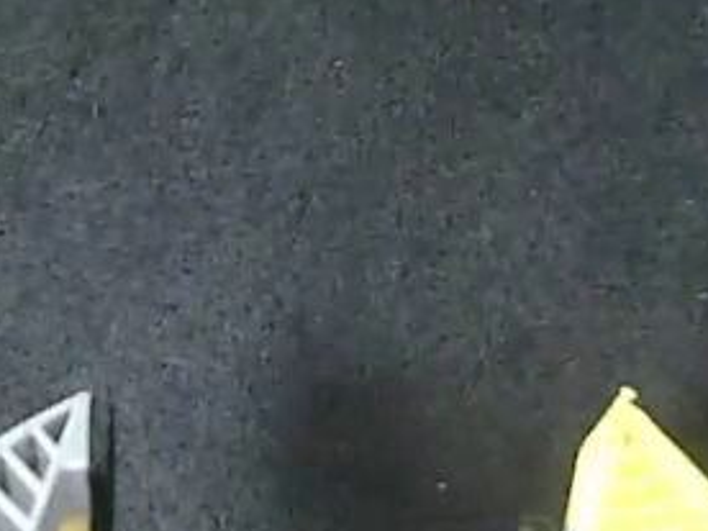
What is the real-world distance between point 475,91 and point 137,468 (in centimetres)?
6.6

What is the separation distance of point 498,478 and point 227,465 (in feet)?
0.11

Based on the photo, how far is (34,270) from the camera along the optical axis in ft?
0.51

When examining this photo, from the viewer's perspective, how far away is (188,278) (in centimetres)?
15.4

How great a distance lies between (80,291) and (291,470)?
3.7 cm

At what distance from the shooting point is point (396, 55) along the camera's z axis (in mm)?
156

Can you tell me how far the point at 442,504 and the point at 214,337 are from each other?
35 millimetres

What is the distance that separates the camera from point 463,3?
0.16 meters

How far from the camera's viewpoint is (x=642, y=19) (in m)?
0.15

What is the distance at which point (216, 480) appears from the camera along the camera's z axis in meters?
0.15

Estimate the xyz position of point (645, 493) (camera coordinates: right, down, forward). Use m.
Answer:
(0.025, 0.020, 0.110)

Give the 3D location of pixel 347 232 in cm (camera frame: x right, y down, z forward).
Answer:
(-0.1, -0.4, 15.3)

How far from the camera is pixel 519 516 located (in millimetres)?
148

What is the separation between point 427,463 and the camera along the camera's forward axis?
149mm

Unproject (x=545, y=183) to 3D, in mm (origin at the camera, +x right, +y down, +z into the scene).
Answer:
(24, -10, 152)

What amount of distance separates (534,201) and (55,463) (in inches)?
2.81

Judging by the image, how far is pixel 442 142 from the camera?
0.15 m

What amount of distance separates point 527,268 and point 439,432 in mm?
23
